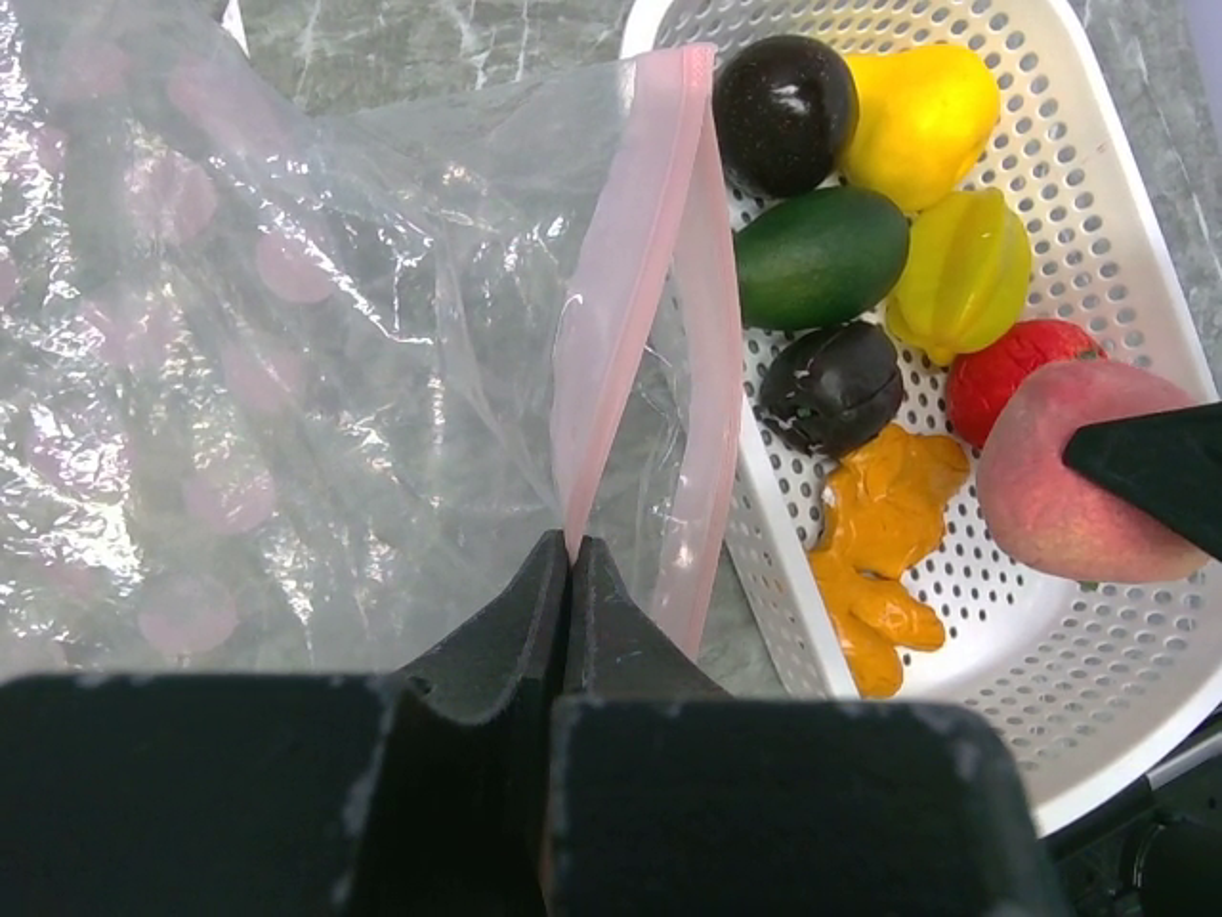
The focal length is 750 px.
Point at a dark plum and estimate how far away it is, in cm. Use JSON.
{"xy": [783, 107], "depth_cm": 30.5}
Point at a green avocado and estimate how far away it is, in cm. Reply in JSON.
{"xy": [821, 256], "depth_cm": 30.4}
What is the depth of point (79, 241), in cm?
25.9
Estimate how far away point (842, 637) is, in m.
0.327
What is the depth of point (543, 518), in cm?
30.4
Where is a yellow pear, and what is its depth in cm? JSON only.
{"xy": [923, 119], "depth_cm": 32.4}
